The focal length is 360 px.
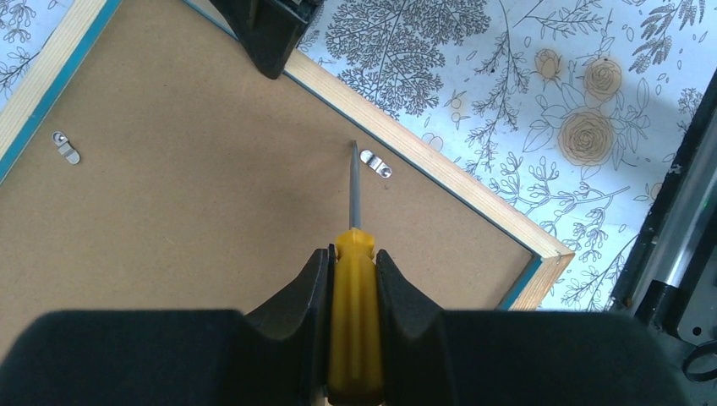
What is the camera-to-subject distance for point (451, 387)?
1.28 inches

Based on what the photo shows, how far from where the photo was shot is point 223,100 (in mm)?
234

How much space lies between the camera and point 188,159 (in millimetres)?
236

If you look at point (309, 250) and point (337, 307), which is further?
point (309, 250)

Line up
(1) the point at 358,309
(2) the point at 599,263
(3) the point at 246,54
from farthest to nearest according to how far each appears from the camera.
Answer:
(2) the point at 599,263, (3) the point at 246,54, (1) the point at 358,309

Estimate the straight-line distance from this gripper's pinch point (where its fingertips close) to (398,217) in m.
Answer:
0.099

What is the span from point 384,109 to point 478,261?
0.121 metres

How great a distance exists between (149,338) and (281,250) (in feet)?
0.700

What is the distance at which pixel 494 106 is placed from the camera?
0.242 meters

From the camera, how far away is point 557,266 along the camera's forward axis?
232 millimetres

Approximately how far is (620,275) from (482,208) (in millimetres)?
120

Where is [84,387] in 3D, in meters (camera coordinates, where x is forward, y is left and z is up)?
(0.030, 0.023, -0.015)

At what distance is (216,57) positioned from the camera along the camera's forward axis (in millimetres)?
232

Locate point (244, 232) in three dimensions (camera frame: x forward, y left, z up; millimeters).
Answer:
(241, 76, -17)

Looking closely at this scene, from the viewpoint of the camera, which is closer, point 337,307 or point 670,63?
point 337,307

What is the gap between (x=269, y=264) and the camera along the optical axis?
243 mm

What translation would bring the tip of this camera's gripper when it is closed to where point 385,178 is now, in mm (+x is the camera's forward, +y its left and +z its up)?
(90, -19, 38)

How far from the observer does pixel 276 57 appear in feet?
0.642

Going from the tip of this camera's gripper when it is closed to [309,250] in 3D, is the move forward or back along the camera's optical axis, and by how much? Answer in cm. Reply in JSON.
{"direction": "forward", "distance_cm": 9.4}

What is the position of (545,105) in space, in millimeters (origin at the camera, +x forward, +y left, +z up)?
(243, -125, 68)

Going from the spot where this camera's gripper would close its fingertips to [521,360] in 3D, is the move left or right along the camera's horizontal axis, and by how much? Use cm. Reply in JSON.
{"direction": "right", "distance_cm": 1.6}

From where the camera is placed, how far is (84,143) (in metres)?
0.232

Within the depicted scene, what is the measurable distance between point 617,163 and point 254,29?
24.8 cm

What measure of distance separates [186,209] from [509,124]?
0.728 ft

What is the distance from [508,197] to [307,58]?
0.524 feet

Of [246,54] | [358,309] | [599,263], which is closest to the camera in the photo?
[358,309]
